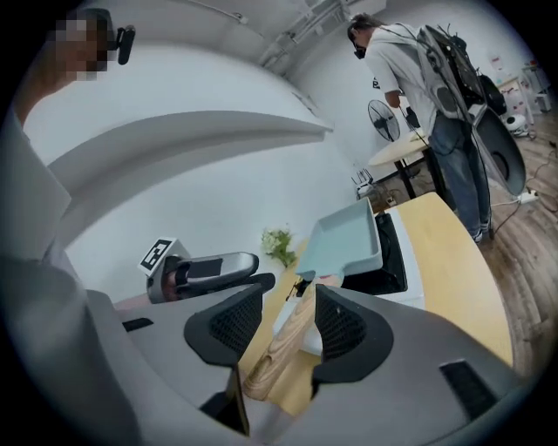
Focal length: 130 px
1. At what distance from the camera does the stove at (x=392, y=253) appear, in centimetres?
18.3 centimetres
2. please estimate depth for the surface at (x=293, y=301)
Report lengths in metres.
0.251 metres
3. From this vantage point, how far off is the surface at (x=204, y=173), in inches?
18.8 inches
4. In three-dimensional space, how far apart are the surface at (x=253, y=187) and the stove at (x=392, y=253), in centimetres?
59.2 centimetres
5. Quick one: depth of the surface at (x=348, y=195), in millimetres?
1544 millimetres
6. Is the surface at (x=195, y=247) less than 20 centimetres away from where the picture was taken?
no
